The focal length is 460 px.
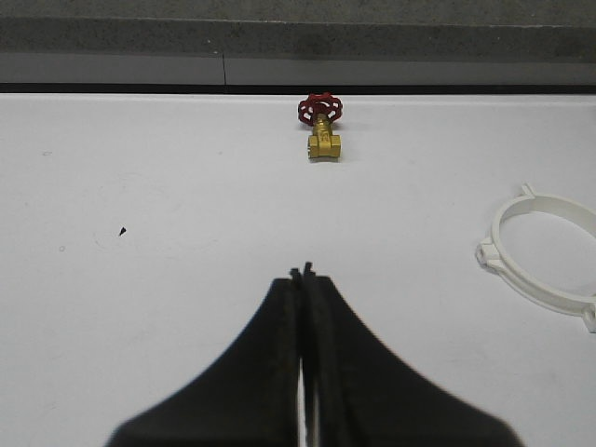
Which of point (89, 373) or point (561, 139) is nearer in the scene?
point (89, 373)

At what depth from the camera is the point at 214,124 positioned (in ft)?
1.777

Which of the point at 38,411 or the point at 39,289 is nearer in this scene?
the point at 38,411

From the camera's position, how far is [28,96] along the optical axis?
1.852ft

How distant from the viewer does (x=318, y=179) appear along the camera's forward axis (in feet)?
1.586

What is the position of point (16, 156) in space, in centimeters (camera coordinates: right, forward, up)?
(-30.0, 48.9, 4.9)

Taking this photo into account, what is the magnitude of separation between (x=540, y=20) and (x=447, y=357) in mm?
421

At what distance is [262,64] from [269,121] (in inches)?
3.04

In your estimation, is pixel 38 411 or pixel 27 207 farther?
pixel 27 207

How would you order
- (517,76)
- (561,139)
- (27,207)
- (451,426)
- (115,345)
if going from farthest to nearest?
(517,76), (561,139), (27,207), (115,345), (451,426)

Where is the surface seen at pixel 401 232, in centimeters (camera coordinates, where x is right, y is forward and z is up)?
(9.8, 43.5, -2.8)

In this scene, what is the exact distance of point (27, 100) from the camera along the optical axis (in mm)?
560

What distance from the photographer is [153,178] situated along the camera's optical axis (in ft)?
1.557

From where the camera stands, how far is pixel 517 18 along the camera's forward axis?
0.547 meters

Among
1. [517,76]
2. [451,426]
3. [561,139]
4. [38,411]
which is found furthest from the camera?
[517,76]

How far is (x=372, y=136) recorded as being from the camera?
536 millimetres

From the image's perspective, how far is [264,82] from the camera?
0.590 meters

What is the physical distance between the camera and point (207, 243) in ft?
1.371

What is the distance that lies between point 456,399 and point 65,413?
0.325m

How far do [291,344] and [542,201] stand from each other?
44.1cm

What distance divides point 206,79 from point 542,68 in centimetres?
43.1

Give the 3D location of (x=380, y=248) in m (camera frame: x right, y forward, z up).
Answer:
(0.075, 0.421, -0.042)

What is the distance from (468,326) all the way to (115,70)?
0.487 metres
